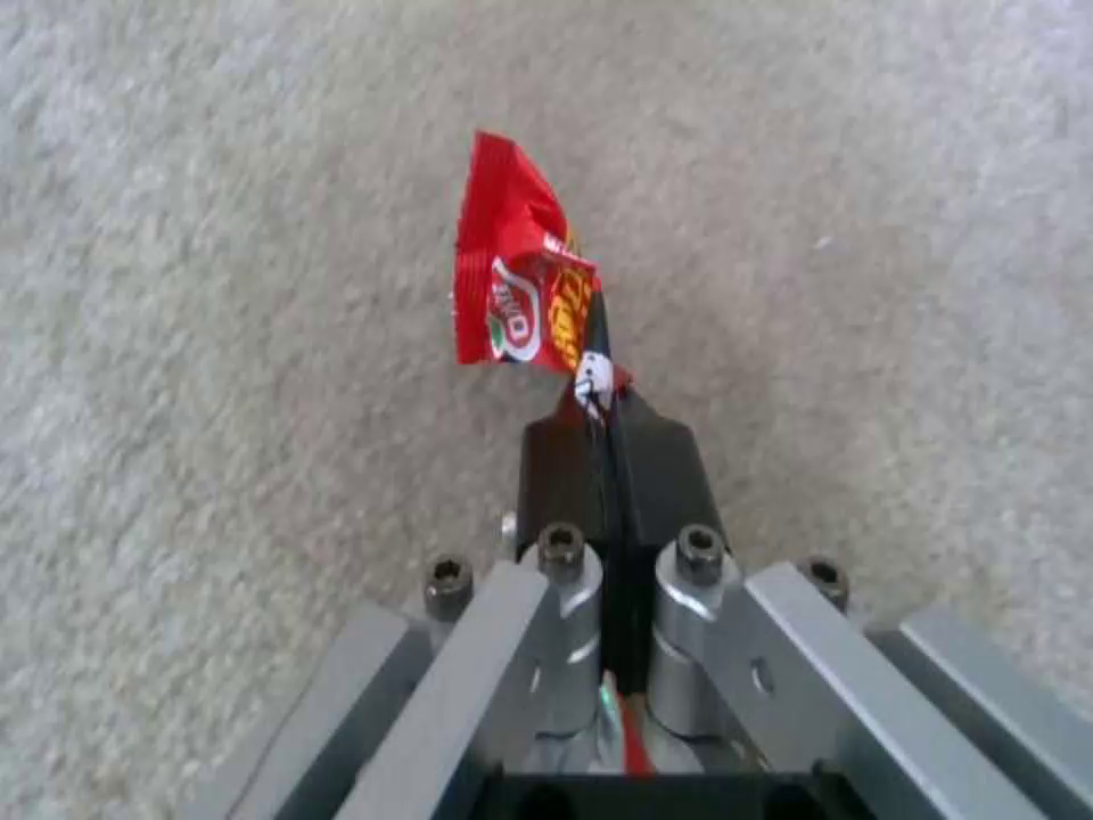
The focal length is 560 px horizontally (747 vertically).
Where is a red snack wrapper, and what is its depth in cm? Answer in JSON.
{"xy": [522, 283], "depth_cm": 12.8}
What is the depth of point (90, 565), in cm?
12.4
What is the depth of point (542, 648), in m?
0.082
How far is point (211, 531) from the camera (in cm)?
12.7
